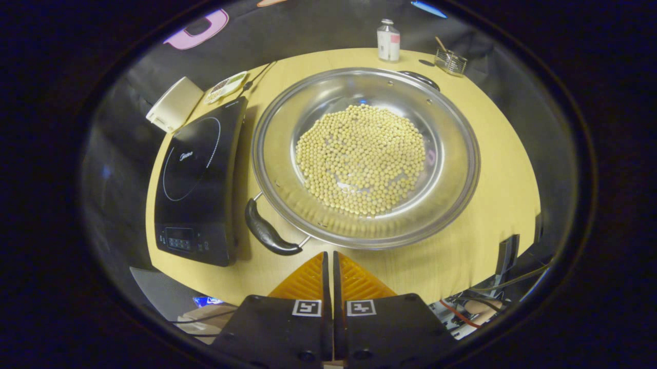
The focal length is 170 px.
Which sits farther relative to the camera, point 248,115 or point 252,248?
point 248,115

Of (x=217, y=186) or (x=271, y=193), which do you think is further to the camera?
(x=217, y=186)

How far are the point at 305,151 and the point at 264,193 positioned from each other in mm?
111

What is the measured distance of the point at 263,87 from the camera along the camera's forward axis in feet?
1.162

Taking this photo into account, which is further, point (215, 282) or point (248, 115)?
point (248, 115)

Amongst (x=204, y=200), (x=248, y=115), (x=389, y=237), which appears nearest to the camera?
(x=389, y=237)

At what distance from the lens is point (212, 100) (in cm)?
37.4

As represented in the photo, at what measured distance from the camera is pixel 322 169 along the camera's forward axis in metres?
0.240

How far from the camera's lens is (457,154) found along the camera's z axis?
171 mm

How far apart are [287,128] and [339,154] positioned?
9.9 centimetres

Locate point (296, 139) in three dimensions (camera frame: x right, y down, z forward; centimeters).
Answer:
(-5.5, -9.2, 26.0)

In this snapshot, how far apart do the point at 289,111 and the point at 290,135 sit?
0.046 m

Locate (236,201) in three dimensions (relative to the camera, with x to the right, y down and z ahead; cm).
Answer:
(-16.3, 2.5, 25.4)

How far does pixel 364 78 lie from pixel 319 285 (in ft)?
1.048

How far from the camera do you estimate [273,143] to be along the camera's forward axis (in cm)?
22.3

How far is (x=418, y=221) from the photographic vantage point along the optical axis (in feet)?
0.548

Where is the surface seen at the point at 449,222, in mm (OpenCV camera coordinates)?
(128, 41, 139)

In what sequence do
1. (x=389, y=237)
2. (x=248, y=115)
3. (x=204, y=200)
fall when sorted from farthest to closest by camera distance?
1. (x=248, y=115)
2. (x=204, y=200)
3. (x=389, y=237)

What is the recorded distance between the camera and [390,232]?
0.550 feet

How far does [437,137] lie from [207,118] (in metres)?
0.469

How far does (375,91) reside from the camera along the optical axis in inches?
9.27

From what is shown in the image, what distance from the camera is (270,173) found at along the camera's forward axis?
0.641 ft

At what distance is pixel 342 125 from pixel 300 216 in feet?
0.589
